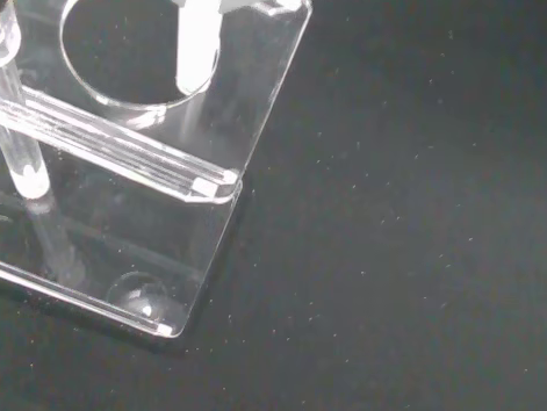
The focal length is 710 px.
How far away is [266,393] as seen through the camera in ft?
1.17

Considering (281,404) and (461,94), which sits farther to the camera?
(461,94)

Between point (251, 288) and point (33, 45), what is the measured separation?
0.657ft

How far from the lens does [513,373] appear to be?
0.38 metres

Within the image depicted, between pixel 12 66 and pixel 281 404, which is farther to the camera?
pixel 281 404

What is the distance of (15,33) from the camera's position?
203 millimetres

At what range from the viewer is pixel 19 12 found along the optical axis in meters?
0.20

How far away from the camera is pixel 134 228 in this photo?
37.1 centimetres

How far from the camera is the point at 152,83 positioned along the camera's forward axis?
0.40 metres

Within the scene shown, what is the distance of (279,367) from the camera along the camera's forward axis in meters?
0.36

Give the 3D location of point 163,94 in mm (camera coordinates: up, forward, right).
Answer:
(63, 403, -62)

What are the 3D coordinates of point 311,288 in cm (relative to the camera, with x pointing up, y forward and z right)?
(-4.5, 37.9, 2.1)

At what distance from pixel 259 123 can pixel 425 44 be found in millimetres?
270

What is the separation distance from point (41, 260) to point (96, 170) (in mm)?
56

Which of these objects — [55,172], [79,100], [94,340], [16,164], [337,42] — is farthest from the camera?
[337,42]

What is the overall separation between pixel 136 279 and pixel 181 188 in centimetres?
17.3

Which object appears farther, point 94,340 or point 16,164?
point 94,340

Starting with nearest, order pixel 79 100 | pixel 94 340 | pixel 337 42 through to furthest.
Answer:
pixel 79 100
pixel 94 340
pixel 337 42

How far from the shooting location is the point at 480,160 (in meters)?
0.42

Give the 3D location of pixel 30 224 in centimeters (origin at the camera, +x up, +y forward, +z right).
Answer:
(-1.0, 36.2, -12.3)

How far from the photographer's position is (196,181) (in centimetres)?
20.0

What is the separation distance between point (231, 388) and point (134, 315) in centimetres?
6.1

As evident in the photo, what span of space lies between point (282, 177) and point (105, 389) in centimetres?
14.8
